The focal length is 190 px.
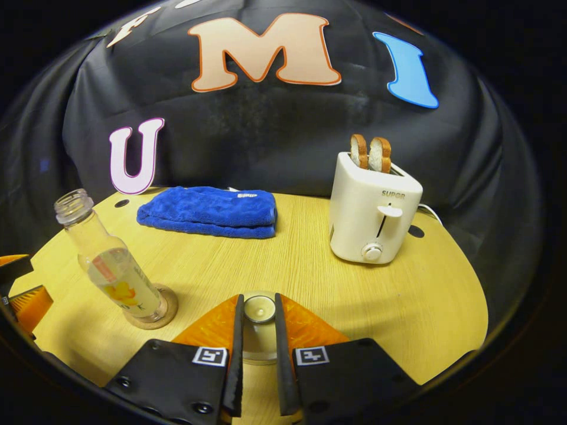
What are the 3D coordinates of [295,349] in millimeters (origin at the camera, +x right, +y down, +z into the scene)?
(9, 72, 67)

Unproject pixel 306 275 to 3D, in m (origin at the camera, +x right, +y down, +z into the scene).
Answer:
(0.039, 0.114, 0.289)

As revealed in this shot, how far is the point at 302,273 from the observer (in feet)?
0.957

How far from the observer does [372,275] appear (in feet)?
0.938

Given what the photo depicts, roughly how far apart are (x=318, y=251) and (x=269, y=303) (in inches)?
9.04

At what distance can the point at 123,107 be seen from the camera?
1.226 ft

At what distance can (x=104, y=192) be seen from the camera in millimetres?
471

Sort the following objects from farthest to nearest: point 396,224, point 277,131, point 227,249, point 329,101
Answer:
point 277,131
point 329,101
point 227,249
point 396,224

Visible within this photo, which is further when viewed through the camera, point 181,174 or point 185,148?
point 181,174

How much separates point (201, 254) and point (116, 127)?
0.643 m

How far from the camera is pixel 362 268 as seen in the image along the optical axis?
301 mm

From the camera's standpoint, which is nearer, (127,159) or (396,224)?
(396,224)

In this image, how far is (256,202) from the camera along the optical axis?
0.427 meters

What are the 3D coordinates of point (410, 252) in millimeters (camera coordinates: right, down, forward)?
(276, 92, 330)

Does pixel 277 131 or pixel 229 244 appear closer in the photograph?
pixel 229 244

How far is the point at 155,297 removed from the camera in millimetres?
176

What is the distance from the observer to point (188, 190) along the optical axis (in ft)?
1.589

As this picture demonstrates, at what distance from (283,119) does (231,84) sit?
0.583 ft

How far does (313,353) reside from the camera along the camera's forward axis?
6.2cm

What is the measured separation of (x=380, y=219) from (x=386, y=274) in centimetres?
12.3

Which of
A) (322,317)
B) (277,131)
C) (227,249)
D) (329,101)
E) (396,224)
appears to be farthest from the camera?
(277,131)

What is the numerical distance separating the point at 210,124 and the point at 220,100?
0.084m

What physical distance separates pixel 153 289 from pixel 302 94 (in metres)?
0.540
